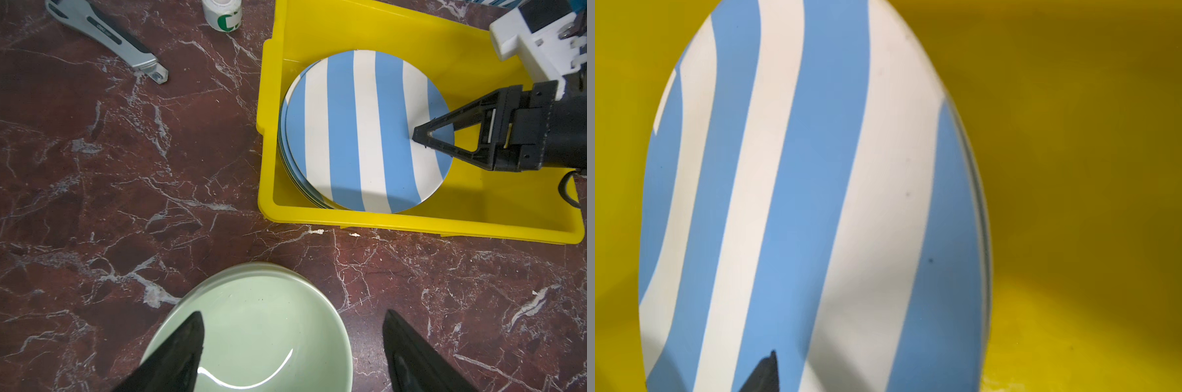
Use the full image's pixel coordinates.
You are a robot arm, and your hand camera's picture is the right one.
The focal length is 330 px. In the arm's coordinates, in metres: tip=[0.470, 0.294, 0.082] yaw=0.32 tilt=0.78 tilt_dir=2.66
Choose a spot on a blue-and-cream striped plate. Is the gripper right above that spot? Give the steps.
Blue-and-cream striped plate: pixel (809, 180)
Going straight down, the gripper lands at: (845, 373)
Error right in the picture ≈ -0.013 m
Error up in the picture ≈ 0.052 m
Picture right, in the arm's axes = (cos(yaw), sin(yaw)) = (cos(0.32), sin(0.32)) = (0.949, 0.315)
Picture up, in the arm's axes = (-sin(yaw), cos(yaw)) = (-0.315, 0.949)
Move = error right × picture right + error up × picture up = -0.013 × (0.949, 0.315) + 0.052 × (-0.315, 0.949) = (-0.029, 0.045) m
Target = tip + move = (0.470, 0.294) + (-0.029, 0.045) = (0.441, 0.339) m
Length of the move = √((-0.029)² + 0.045²) = 0.054 m
Lined up (within 0.02 m)? 0.054 ≥ 0.02, so no
